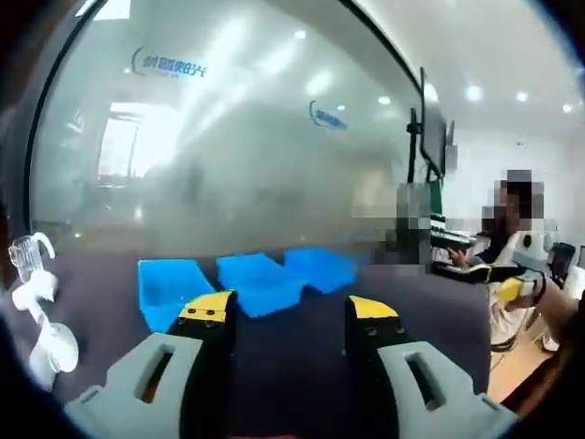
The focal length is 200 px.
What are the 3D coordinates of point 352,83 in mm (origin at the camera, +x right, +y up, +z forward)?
(305, 687, 797)

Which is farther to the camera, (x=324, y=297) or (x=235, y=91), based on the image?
(x=235, y=91)

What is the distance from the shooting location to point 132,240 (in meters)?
0.404

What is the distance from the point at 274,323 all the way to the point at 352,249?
596mm

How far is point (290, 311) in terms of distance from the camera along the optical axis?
33.9 centimetres

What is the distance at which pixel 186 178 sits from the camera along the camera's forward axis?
47.3cm

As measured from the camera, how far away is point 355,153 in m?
0.900

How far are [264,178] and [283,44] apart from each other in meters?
0.532

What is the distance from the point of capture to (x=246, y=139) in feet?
1.816

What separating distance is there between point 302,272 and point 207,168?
0.375m

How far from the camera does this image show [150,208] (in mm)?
425

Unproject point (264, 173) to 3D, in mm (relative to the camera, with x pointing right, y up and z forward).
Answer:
(-89, 149, 622)

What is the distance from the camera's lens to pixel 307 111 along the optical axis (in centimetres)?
67.0

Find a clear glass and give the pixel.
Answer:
(22, 256)

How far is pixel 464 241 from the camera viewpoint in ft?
1.730

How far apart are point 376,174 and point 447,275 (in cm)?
71.8

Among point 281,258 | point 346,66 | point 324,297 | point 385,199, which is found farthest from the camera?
point 385,199

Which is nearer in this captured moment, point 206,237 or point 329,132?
point 206,237
